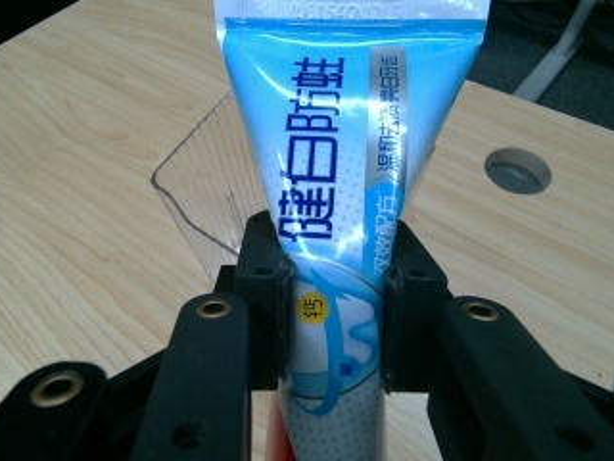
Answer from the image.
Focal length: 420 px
[INFO] closer to camera (the point at (x=597, y=289) vs the toothpaste tube seen at (x=342, y=164)): toothpaste tube seen at (x=342, y=164)
[INFO] range the toothpaste tube seen at (x=342, y=164) to the point at (x=411, y=125) (mm): 16
[INFO] the point at (x=135, y=235) distance from lens (mm): 311
[INFO] the point at (x=597, y=289) to the point at (x=22, y=175) dist (mm): 451
[INFO] range the point at (x=384, y=271) to the point at (x=135, y=235) (mm): 270
[INFO] camera range to the point at (x=384, y=271) (mm): 84
